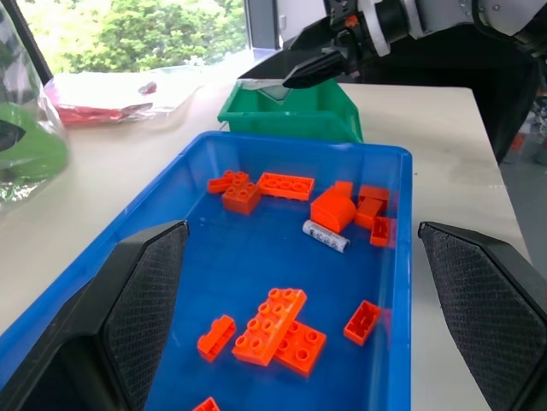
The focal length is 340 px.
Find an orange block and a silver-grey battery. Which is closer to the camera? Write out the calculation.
Orange block: pixel (255, 347), depth ≈ 22.3 cm
Silver-grey battery: pixel (314, 230), depth ≈ 30.9 cm
Compare the depths: 22.3 < 30.9
Answer: orange block
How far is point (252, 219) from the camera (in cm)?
34.6
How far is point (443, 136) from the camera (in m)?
0.465
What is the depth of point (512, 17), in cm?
25.4
